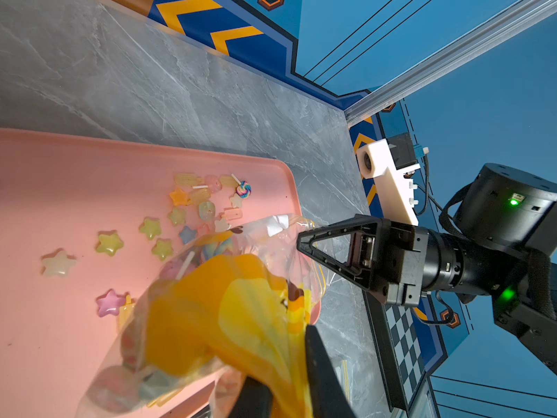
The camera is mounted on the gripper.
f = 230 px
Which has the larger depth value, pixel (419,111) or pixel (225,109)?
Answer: pixel (419,111)
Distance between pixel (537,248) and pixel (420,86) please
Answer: 22.3 inches
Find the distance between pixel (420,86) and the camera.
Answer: 23.9 inches
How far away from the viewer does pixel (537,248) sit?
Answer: 7.4 inches
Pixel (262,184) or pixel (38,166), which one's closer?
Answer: pixel (38,166)
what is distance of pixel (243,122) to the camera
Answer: 15.9 inches
